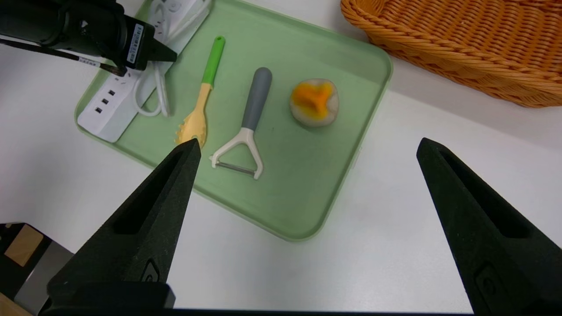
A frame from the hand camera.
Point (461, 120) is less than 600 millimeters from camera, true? Yes.
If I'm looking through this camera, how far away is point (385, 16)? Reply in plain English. Close to 378 millimeters.
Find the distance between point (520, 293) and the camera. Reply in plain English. The camera is 60 millimeters from point (520, 293).
